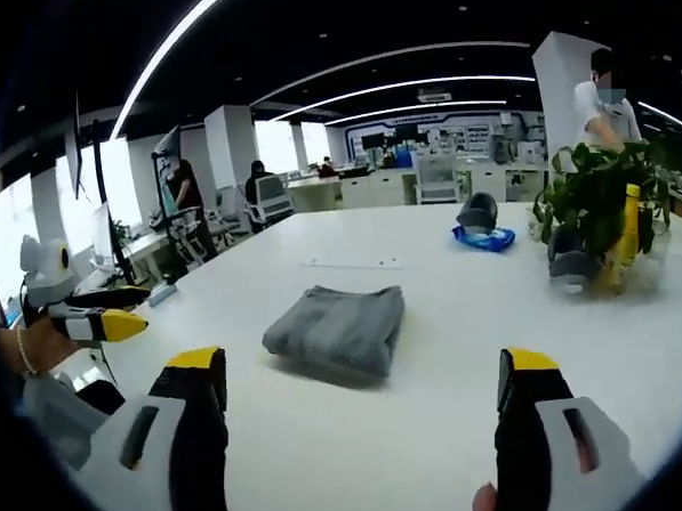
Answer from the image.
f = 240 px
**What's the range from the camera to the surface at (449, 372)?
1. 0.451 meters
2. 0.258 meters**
2. 0.258 meters

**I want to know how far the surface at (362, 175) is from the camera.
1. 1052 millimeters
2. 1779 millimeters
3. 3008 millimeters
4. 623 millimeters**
3. 3008 millimeters

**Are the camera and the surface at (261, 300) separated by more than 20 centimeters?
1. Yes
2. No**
1. Yes

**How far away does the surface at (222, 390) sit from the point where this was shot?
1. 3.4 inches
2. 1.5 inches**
1. 3.4 inches

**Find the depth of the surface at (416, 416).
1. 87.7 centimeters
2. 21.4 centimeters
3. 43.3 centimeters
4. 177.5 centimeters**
2. 21.4 centimeters

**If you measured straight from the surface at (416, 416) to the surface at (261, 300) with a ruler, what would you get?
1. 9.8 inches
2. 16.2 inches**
2. 16.2 inches

